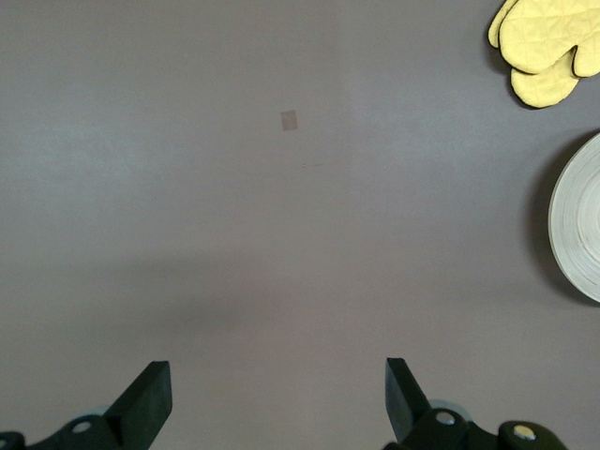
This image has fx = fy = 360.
Input: How much distance separates the camera from the mitt @ (544, 46)?
Options: 53 cm | 30 cm
Output: 53 cm
Input: How far is the spot at (230, 344) from where the picture was taken?
Options: 33 cm | 18 cm | 62 cm | 117 cm
Output: 62 cm
Input: For this image, determine the depth of the spot at (405, 22).
Options: 17 cm | 25 cm | 37 cm | 56 cm
Output: 56 cm
Input: In this photo, does the spot at (236, 194) lie less than 27 cm from the point the shot was taken from?
Options: No | Yes
Output: No
Input: what depth is the spot at (46, 157) at
Options: 93 cm | 59 cm
Output: 59 cm
Input: Judge whether the spot at (14, 340) lies more than 47 cm away from the camera.
Options: Yes | No
Output: Yes
